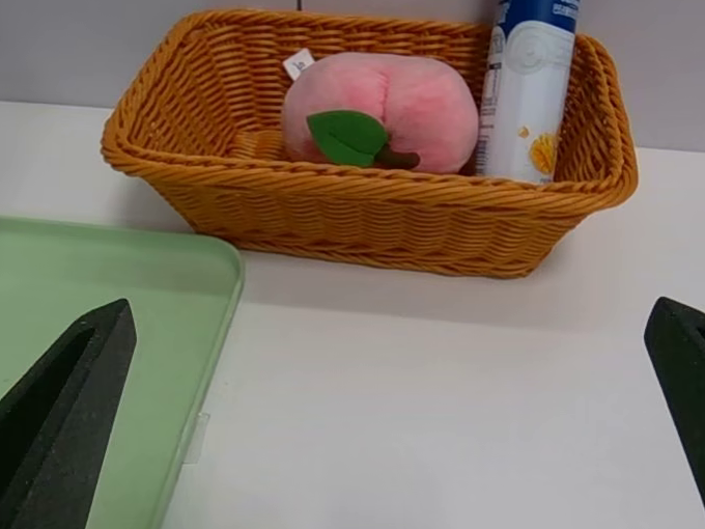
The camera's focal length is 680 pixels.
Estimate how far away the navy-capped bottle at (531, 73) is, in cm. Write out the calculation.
Actual size ≈ 4.8 cm
Edges: (487, 68), (569, 79)
Size in the image = √((569 - 487)² + (79 - 68)²) = 83 px
Depth = focal length · actual size / size in the image = 680 · 4.8 / 83 = 39.3 cm
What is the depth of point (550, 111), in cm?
40.0
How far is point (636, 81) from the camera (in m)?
0.48
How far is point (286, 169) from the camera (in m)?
0.35
